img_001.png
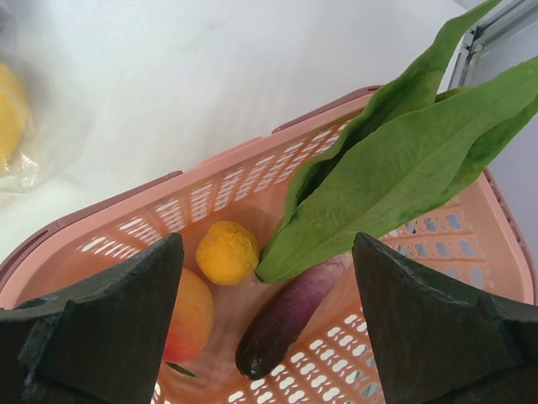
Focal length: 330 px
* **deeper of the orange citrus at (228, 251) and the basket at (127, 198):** The orange citrus
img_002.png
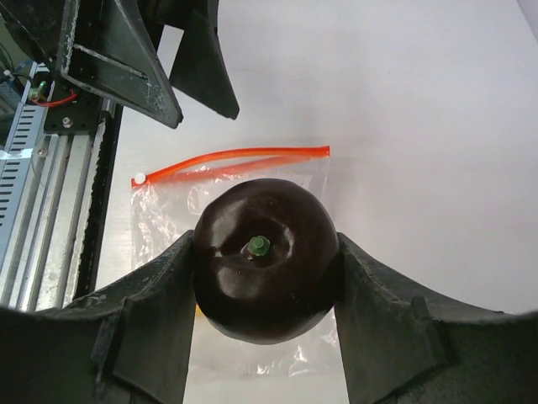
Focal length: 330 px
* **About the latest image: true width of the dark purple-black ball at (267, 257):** 5.2 centimetres
